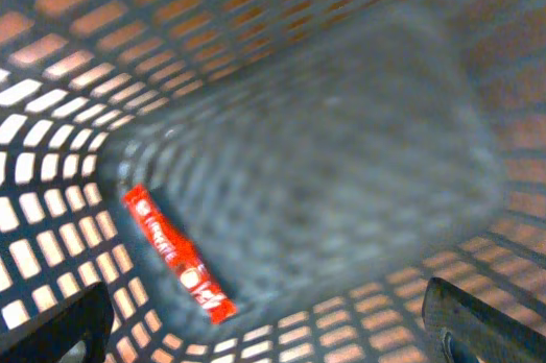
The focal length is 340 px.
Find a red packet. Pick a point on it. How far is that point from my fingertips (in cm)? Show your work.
Where the fingertips would meet: pixel (267, 299), depth ≈ 9.5 cm
Red packet: pixel (175, 247), depth ≈ 33.0 cm
Forward = object depth - fingertip depth = 33.0 - 9.5 = 23.5 cm
Right of the fingertips ≈ -9.1 cm
Down from the fingertips ≈ 3.3 cm
Total distance = √(forward² + right² + down²) = √(23.5² + (-9.1)² + 3.3²) = 25.4 cm
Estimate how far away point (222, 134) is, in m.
0.33
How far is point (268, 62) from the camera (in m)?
0.32
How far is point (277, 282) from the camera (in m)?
0.34
